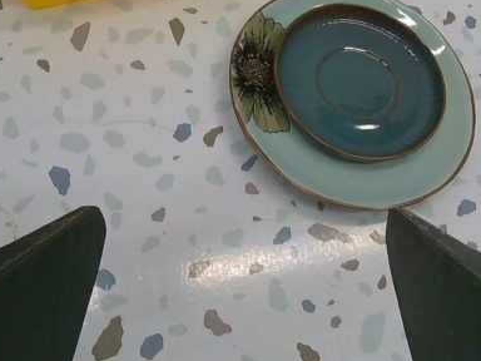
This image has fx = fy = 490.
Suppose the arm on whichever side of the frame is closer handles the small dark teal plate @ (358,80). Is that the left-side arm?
no
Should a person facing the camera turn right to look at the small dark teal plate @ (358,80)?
no
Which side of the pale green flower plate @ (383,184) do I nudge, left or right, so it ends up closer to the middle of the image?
right
